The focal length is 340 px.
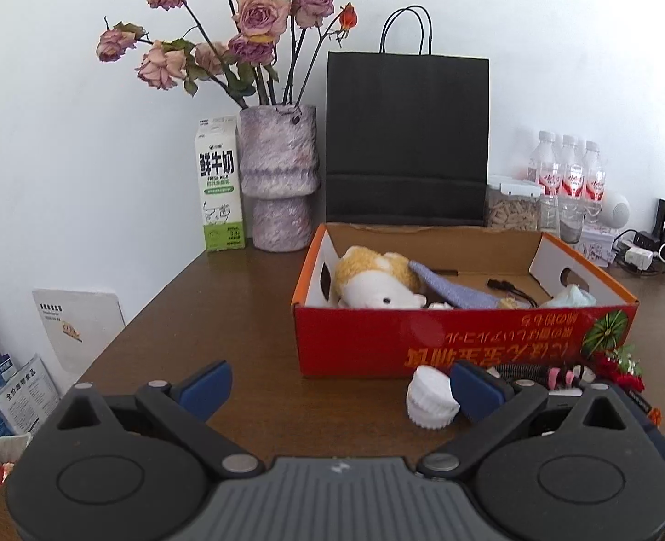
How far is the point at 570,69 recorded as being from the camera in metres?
0.483

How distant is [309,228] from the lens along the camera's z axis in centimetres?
58.3

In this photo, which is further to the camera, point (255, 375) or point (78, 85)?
point (78, 85)

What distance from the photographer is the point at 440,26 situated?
494 millimetres

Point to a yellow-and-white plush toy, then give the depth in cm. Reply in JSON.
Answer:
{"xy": [376, 278], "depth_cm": 32.7}

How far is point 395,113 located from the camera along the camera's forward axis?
0.475 m

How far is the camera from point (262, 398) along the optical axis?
26.0 centimetres

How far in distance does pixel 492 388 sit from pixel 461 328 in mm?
154

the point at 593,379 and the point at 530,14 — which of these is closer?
the point at 593,379

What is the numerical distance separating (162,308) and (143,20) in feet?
2.069

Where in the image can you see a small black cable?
[505, 287]

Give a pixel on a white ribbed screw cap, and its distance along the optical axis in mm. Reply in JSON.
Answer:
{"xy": [431, 398], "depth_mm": 213}

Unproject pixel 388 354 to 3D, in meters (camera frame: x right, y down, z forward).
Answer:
(0.044, 0.066, 0.263)

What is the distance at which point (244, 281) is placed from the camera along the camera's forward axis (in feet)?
1.536

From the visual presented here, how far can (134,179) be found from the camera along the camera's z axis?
2.139 ft

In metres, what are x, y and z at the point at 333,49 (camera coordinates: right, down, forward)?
(-0.001, -0.401, 0.529)

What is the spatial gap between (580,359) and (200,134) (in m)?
0.615

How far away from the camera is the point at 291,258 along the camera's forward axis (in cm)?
54.3

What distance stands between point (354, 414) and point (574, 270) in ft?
1.062

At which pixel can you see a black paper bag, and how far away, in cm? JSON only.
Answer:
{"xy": [406, 136], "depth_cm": 48.5}

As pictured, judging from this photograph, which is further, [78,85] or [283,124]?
[78,85]
